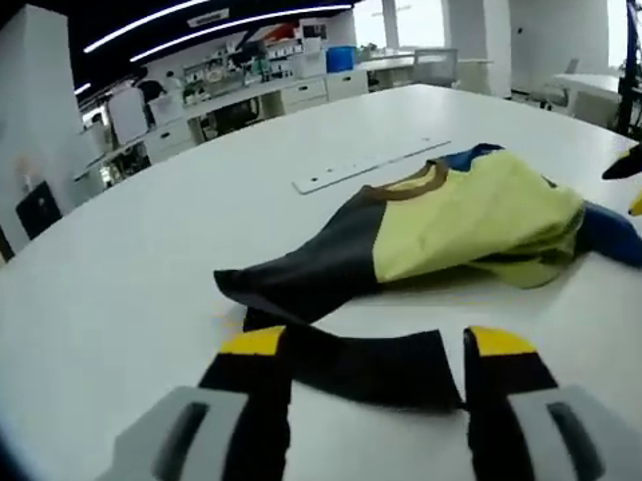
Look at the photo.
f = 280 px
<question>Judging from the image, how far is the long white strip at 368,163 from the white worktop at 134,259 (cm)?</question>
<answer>About 41.2 centimetres, straight-line.</answer>
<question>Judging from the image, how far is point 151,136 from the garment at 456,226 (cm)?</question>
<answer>About 223.8 centimetres, straight-line.</answer>
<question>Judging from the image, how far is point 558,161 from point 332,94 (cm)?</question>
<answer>About 218.1 centimetres, straight-line.</answer>
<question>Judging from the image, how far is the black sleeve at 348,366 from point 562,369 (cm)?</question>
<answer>About 15.4 centimetres, straight-line.</answer>
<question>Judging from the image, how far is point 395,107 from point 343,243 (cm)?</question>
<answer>About 61.9 centimetres, straight-line.</answer>
